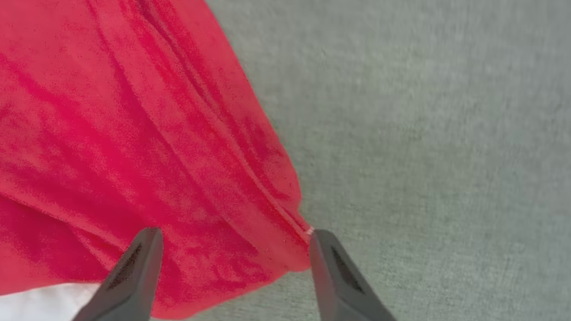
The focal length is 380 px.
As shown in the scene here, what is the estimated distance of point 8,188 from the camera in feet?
0.426

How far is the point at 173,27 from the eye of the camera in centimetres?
13.7

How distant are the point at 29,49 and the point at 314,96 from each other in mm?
112

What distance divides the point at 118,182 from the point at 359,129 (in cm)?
9.6

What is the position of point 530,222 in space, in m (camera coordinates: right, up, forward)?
(0.099, -0.026, 0.167)

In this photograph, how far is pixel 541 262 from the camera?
16.8 centimetres

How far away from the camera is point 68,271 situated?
136 millimetres

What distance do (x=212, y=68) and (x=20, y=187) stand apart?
0.088 metres

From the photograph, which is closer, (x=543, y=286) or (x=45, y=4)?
(x=45, y=4)

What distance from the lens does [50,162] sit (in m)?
0.135

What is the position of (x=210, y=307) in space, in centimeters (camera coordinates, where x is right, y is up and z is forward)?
(-3.0, -5.9, 14.7)

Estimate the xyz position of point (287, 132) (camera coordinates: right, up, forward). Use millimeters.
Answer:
(0, 11, 150)

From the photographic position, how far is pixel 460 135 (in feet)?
0.526

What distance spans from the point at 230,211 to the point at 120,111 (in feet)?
0.186

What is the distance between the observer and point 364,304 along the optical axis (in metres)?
0.081

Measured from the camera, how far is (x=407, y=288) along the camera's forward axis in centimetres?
16.1

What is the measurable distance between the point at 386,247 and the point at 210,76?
0.098 m

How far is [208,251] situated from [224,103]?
0.190 ft

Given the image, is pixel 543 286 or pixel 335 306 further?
pixel 543 286

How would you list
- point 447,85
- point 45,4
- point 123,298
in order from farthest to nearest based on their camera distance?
point 447,85
point 45,4
point 123,298

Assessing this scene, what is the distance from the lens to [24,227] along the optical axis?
0.442 ft

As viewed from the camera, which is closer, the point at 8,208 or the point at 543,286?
the point at 8,208

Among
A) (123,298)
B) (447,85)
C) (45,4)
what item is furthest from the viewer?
(447,85)
